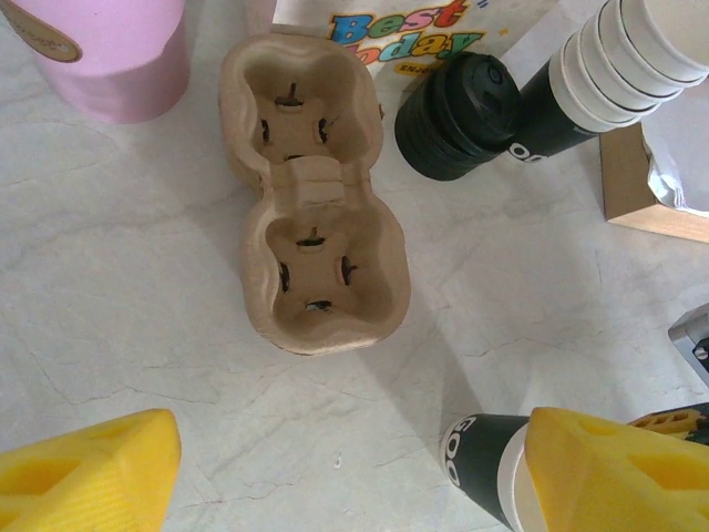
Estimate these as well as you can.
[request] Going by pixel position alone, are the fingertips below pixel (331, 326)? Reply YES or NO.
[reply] YES
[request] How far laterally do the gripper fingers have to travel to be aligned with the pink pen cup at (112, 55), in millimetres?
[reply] left: 142
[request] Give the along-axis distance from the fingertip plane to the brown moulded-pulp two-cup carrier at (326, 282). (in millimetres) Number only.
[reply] 214
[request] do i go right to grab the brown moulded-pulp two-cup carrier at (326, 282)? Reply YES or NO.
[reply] NO
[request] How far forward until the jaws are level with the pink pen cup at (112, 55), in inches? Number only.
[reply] 8.7
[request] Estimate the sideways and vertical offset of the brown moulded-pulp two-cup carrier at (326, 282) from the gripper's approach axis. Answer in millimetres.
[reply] left: 16 / down: 77
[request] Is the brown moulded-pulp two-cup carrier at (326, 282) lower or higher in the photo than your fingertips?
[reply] higher
